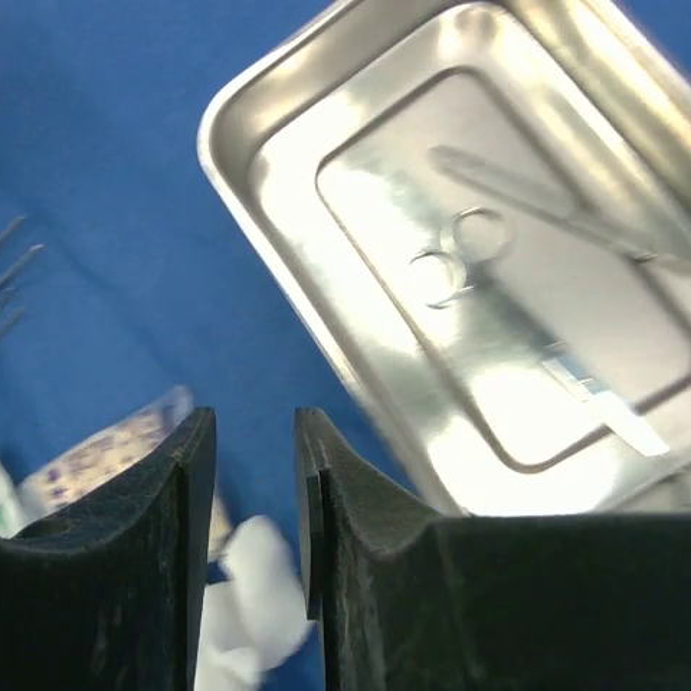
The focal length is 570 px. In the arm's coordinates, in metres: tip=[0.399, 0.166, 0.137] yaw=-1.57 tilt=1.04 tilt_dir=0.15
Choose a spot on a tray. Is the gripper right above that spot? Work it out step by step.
Tray: pixel (529, 118)
Spot straight below the gripper: (326, 422)
Offset right in the picture: about 0.095 m
Offset up in the picture: about 0.133 m
Picture right, in the arm's axes = (cos(yaw), sin(yaw)) = (cos(-1.57), sin(-1.57)) = (0.001, -1.000)
Picture up, in the arm's axes = (-sin(yaw), cos(yaw)) = (1.000, 0.001)
Move = offset right * picture right + offset up * picture up = 0.095 * (0.001, -1.000) + 0.133 * (1.000, 0.001) = (0.133, -0.095) m
New position = tip + move = (0.399, 0.166) + (0.133, -0.095) = (0.532, 0.071) m
Length of the move = sqrt(0.133^2 + (-0.095)^2) = 0.163 m
Lined up (within 0.02 m)? 0.163 >= 0.02, so no
